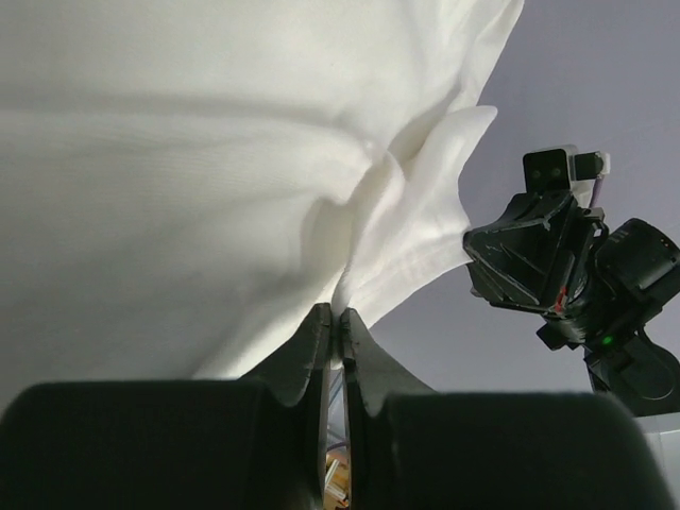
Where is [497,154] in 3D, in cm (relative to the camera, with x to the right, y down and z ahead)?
(18.9, -12.6, 49.8)

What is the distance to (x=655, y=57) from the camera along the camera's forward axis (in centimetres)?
40.9

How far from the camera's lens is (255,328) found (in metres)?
0.153

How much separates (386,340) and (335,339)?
60.0 cm

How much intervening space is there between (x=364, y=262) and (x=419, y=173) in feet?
0.198

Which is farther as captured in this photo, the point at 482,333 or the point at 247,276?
the point at 482,333

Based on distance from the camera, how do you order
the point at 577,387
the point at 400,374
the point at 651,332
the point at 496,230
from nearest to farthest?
the point at 400,374, the point at 496,230, the point at 651,332, the point at 577,387

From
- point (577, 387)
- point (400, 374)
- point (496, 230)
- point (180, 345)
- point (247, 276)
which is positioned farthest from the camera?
point (577, 387)

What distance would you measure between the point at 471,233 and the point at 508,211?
0.089m

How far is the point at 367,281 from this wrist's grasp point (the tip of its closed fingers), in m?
0.051

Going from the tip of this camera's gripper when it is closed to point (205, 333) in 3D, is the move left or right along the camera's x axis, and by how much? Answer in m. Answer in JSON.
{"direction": "left", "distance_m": 0.040}

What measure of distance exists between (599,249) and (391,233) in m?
0.270

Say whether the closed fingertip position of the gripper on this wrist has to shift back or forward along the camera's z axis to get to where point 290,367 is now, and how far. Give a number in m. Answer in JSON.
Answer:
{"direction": "back", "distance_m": 0.063}

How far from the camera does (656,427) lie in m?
0.363

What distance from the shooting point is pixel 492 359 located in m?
0.632

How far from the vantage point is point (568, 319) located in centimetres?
37.2

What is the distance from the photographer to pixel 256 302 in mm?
149

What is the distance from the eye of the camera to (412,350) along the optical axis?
26.98 inches

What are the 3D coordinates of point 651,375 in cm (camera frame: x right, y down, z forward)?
(27.0, 10.2, 35.7)

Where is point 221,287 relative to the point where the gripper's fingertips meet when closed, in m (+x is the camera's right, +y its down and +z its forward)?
(-0.035, -0.010, -0.021)

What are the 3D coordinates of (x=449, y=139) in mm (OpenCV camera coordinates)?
(58, -63, 220)

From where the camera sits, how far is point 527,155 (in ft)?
1.258

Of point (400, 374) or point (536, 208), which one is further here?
point (536, 208)

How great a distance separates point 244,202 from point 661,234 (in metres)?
0.385

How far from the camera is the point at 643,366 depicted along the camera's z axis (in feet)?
1.177

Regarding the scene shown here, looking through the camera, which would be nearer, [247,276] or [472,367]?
[247,276]

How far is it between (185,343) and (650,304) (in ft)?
1.321
